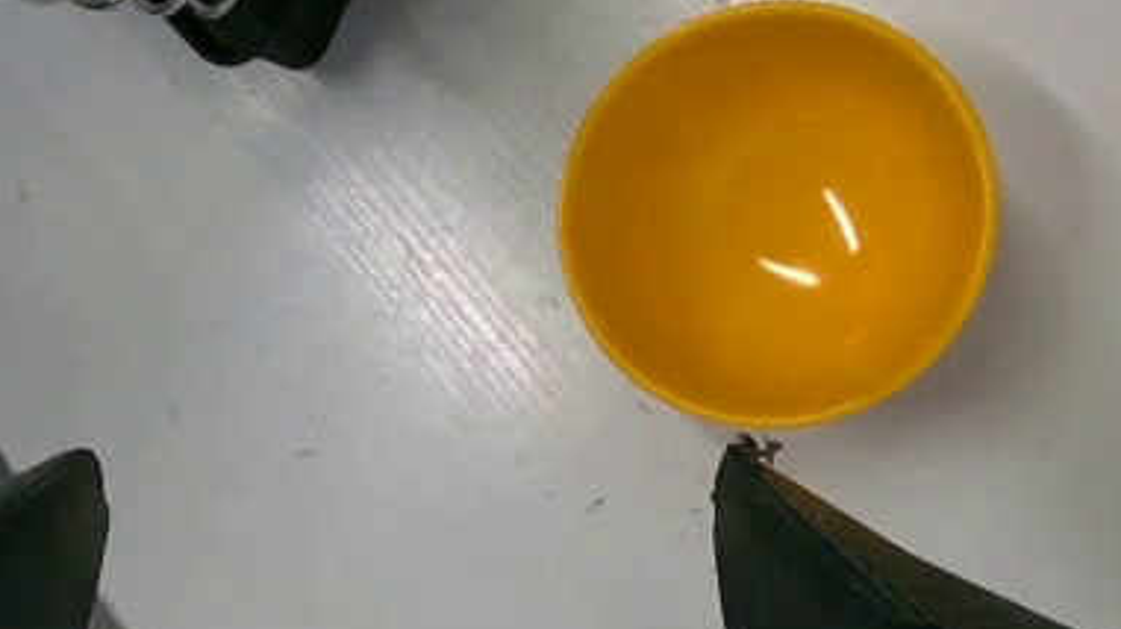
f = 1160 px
open gripper how much for the small orange bowl at column 778, row 210? 0.111 meters
Can you tell how far the small orange bowl at column 778, row 210 is from the camera? 0.334 meters
